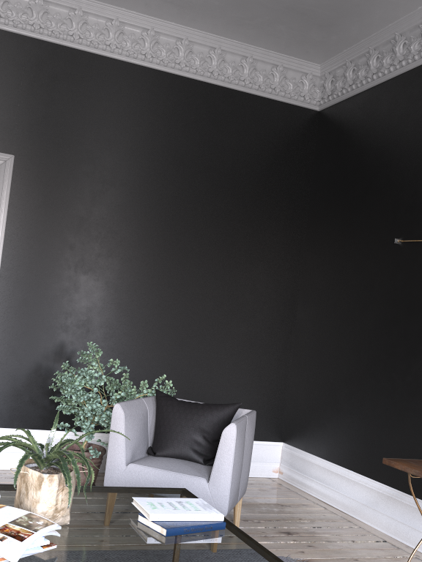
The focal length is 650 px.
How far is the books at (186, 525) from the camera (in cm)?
250.7
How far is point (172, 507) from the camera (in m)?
2.56
